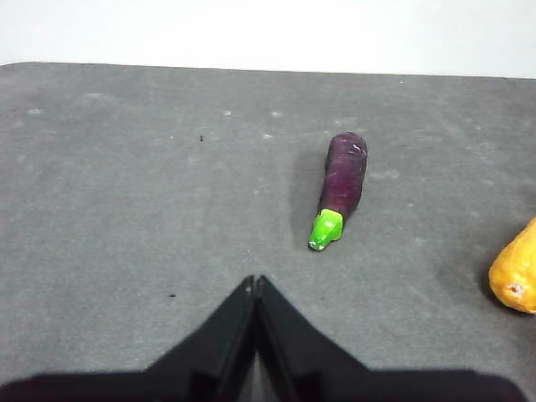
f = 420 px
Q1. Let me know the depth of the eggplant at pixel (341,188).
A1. about 34.8 centimeters

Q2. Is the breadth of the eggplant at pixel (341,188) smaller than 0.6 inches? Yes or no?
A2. no

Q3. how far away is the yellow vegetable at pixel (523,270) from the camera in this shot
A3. about 26.8 centimeters

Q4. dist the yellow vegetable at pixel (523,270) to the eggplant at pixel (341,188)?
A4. about 13.8 centimeters

